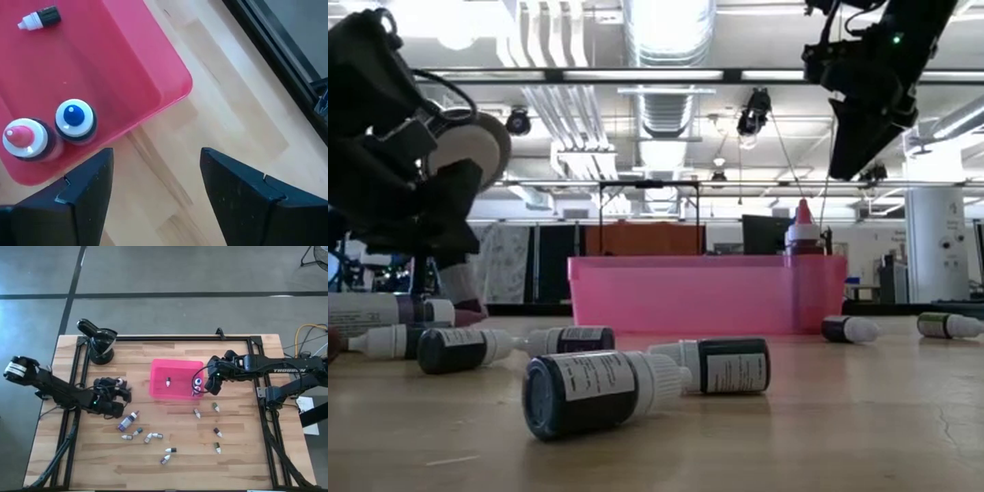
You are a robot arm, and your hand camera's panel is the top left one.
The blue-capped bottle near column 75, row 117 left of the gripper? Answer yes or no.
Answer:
Yes.
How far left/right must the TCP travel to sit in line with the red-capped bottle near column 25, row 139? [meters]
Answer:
Left 0.087 m.
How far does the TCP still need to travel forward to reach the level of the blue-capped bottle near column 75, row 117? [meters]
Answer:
0.054 m.
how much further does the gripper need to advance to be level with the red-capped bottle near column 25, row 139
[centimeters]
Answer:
3.7 cm.
